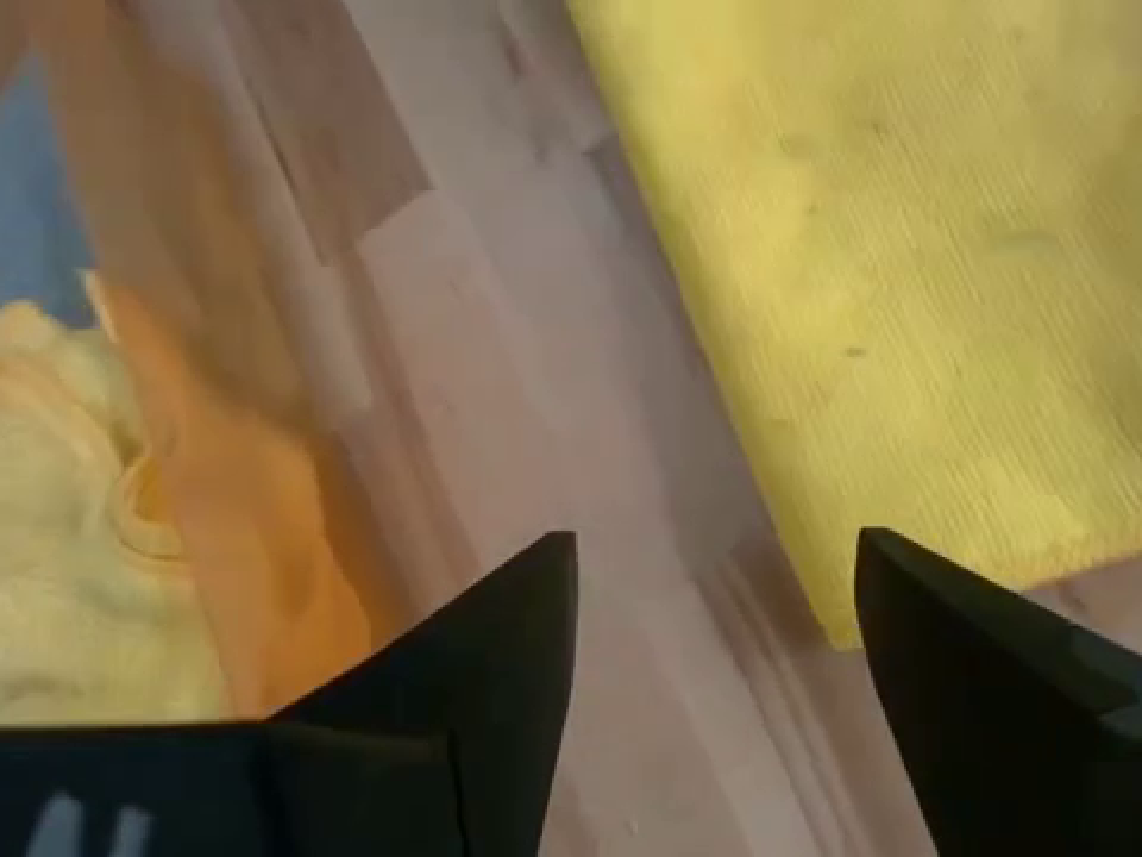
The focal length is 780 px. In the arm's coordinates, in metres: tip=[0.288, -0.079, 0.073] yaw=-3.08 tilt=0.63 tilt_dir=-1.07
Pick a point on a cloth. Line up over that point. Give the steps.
Cloth: at (32, 572)
Spot straight below the gripper: (787, 575)
Offset right in the image ≈ -0.174 m
Offset up in the image ≈ 0.000 m
Image right, in the arm's axes = (cos(yaw), sin(yaw)) = (cos(-3.08), sin(-3.08)) = (-0.998, -0.062)
Image up, in the arm's axes = (-sin(yaw), cos(yaw)) = (0.062, -0.998)
Move = offset right * image right + offset up * image up = -0.174 * (-0.998, -0.062) + 0.000 * (0.062, -0.998) = (0.174, 0.011) m
New position = tip + move = (0.288, -0.079) + (0.174, 0.011) = (0.462, -0.068) m
Distance to move = sqrt(0.174^2 + 0.011^2) = 0.174 m
Lined up already (within 0.02 m)? 0.174 >= 0.02, so no
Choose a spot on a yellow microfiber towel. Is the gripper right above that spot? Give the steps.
Yellow microfiber towel: at (1014, 205)
Spot straight below the gripper: (787, 575)
Offset right in the image ≈ 0.054 m
Offset up in the image ≈ 0.082 m
Image right, in the arm's axes = (cos(yaw), sin(yaw)) = (cos(-3.08), sin(-3.08)) = (-0.998, -0.062)
Image up, in the arm's axes = (-sin(yaw), cos(yaw)) = (0.062, -0.998)
Move = offset right * image right + offset up * image up = 0.054 * (-0.998, -0.062) + 0.082 * (0.062, -0.998) = (-0.049, -0.085) m
New position = tip + move = (0.288, -0.079) + (-0.049, -0.085) = (0.239, -0.164) m
Distance to move = sqrt((-0.049)^2 + (-0.085)^2) = 0.098 m
Lined up (within 0.02 m)? 0.098 >= 0.02, so no
